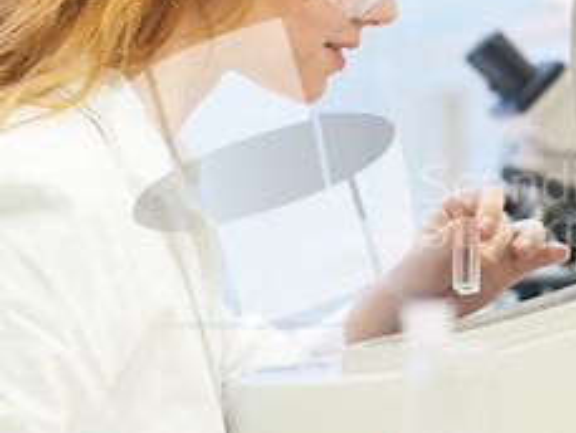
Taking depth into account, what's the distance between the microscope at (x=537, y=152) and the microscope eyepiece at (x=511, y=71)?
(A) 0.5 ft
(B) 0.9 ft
A
